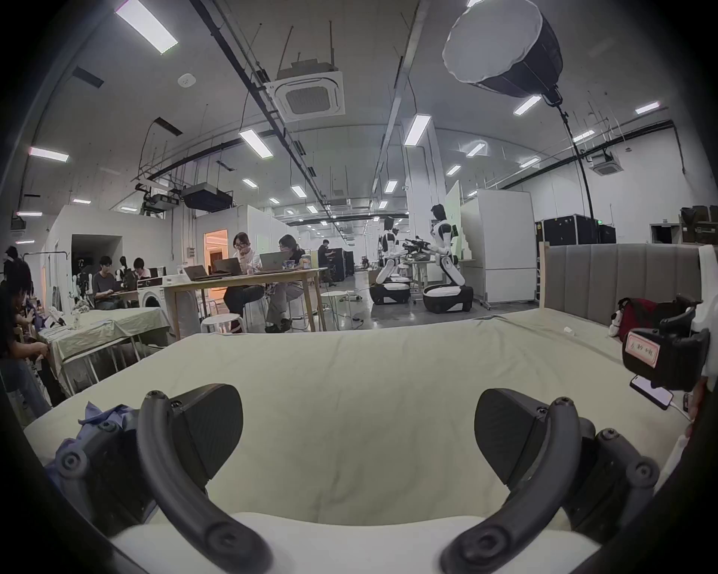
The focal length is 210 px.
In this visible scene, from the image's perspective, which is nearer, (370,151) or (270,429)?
(270,429)

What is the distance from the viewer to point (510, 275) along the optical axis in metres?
2.682

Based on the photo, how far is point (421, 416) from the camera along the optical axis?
355mm

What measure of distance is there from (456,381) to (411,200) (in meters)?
5.858

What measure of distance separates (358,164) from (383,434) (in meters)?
8.729

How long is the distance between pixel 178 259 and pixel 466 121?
10095 millimetres

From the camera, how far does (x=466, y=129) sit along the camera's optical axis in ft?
16.595

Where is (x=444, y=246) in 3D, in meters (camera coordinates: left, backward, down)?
(-1.138, -2.687, -0.553)

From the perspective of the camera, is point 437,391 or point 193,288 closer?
point 437,391

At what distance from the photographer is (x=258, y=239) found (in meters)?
6.748

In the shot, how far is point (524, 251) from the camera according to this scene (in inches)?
101.51

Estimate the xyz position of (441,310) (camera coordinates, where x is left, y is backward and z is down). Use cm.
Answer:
(-109.7, -273.2, 30.8)

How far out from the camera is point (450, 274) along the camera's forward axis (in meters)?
2.834

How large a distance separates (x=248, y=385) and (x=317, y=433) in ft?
0.884

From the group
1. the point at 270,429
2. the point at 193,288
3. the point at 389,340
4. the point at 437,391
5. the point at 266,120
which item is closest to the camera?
the point at 270,429

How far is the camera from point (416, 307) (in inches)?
128.69

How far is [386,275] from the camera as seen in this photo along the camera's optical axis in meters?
3.716

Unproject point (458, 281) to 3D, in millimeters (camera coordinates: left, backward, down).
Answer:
(-1407, -2827, -85)

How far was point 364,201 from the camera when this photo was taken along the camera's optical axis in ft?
28.644

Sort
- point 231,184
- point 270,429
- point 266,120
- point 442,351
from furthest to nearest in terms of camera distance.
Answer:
point 231,184
point 266,120
point 442,351
point 270,429

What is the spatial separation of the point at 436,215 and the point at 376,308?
171.4cm

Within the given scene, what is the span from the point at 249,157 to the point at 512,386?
8.463 metres

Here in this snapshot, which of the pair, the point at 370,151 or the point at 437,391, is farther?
the point at 370,151
